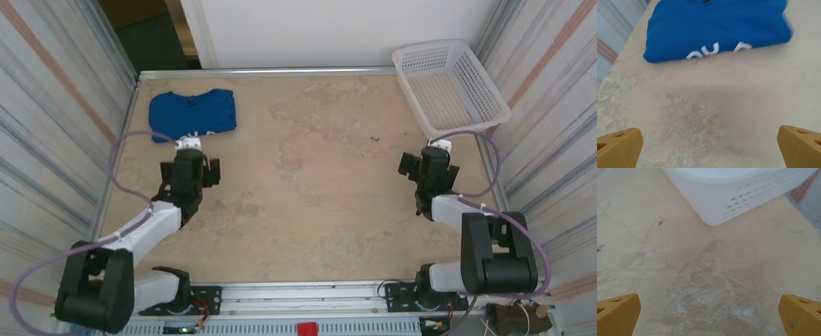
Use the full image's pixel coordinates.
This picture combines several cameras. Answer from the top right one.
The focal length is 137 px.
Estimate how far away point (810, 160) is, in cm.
6.6
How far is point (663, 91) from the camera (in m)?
0.235
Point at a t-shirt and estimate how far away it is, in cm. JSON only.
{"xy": [716, 29], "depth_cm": 23.6}
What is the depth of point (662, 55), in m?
0.247
